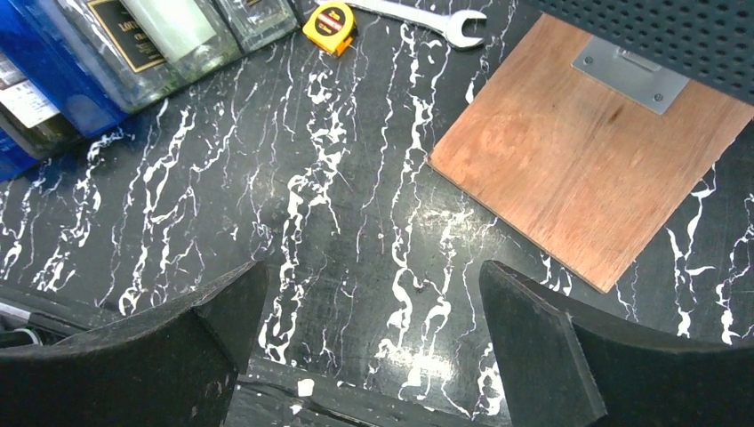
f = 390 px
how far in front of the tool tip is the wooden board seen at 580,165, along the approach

Close to 20.1 cm.

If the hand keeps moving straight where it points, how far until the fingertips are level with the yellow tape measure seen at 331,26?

The yellow tape measure seen at 331,26 is 39.3 cm ahead.

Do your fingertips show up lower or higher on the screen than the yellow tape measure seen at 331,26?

The fingertips are lower in the camera image.

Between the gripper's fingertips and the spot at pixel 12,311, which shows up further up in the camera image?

In the camera image, the gripper's fingertips appear further up.

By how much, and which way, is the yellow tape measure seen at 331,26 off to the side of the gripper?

About 4.9 cm to the left.

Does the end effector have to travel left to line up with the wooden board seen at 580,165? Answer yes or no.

no

